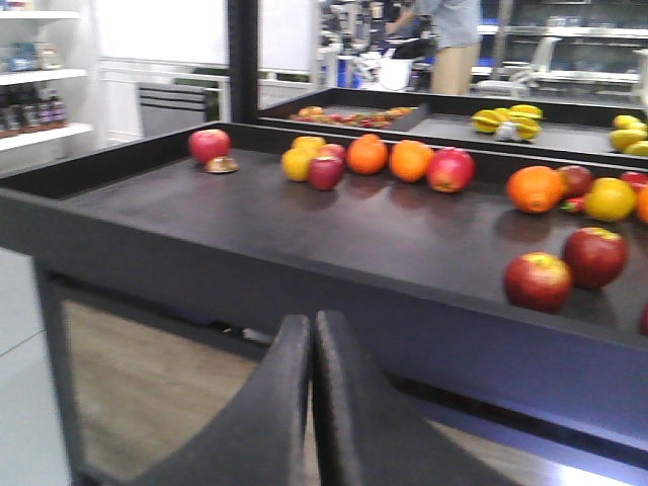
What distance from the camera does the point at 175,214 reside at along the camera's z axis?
3.094ft

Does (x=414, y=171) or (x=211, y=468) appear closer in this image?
(x=211, y=468)

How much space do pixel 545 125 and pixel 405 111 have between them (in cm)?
48.9

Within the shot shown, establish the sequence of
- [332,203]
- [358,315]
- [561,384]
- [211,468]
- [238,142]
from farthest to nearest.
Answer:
[238,142] → [332,203] → [358,315] → [561,384] → [211,468]

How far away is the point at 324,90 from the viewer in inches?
80.75

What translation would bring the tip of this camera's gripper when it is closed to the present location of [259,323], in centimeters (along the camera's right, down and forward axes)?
(-6.7, 10.3, 53.9)

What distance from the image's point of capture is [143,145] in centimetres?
117.8

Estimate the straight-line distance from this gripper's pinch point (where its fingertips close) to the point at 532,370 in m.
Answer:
0.46

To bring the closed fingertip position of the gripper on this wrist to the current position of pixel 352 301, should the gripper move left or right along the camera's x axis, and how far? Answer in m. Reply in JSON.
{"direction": "right", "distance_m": 0.049}

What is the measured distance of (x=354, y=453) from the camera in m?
0.07

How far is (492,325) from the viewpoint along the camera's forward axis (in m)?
0.51

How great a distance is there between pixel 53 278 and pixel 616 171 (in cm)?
114.1

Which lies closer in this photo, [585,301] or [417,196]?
[585,301]

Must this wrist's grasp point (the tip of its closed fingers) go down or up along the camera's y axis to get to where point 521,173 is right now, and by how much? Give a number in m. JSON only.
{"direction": "up", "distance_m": 0.126}

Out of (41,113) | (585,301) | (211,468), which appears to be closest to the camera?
(211,468)

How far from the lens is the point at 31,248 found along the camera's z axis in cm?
82.4

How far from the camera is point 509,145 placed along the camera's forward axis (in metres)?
1.22

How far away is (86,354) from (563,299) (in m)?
0.84

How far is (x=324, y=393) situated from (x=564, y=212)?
1.03 m

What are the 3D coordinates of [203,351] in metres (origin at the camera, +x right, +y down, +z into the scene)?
(-0.177, 0.212, 0.825)

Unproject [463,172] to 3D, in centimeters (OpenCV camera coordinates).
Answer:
(32.2, -10.7, 105.9)

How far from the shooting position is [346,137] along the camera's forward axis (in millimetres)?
1290

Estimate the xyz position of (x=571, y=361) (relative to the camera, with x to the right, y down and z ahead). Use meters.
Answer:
(0.252, 0.134, 0.488)

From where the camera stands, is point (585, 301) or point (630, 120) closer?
point (585, 301)

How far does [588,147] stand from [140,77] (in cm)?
214.9

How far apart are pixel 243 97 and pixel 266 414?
1.42 metres

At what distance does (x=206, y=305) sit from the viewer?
694 millimetres
